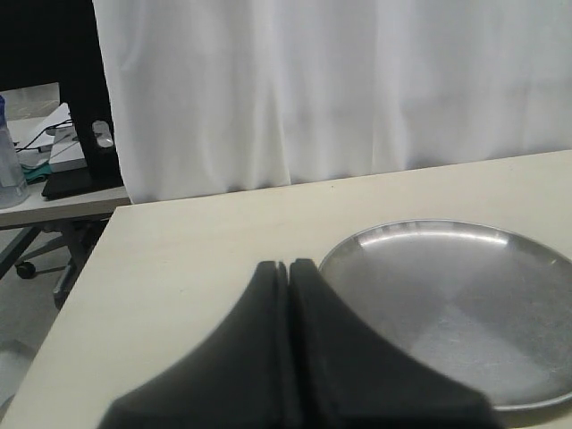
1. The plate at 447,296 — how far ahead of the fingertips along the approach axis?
0.262 m
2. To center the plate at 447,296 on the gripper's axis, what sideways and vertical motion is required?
right by 0.154 m, down by 0.168 m
